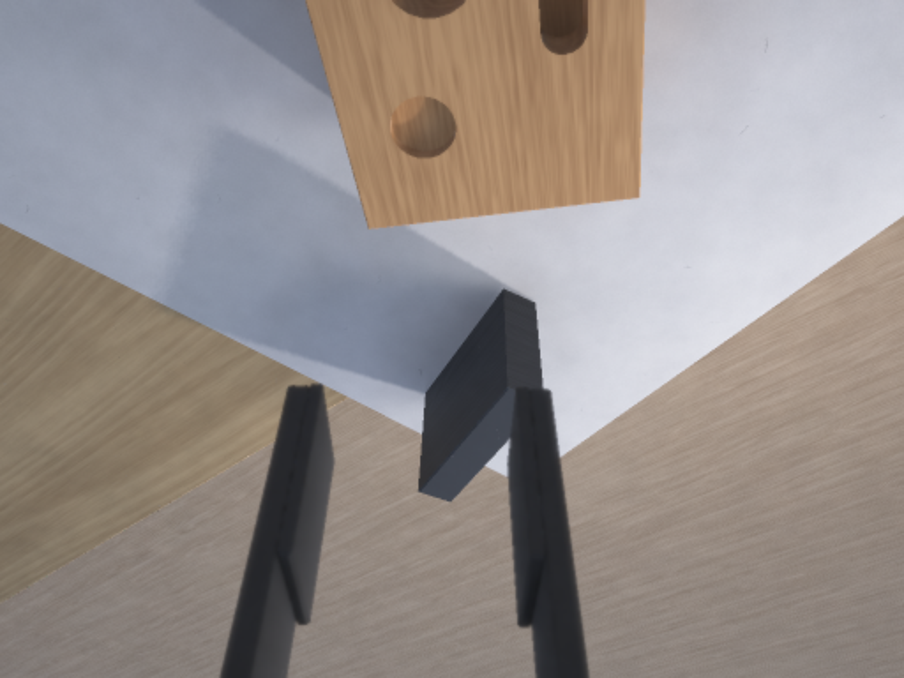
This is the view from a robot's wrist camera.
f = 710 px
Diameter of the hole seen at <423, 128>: 0.8 inches
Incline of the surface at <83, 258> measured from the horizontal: 3°
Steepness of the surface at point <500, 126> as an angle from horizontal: 0°
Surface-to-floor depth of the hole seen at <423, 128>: 0.2 inches
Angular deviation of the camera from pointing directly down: 43°
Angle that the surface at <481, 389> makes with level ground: 90°
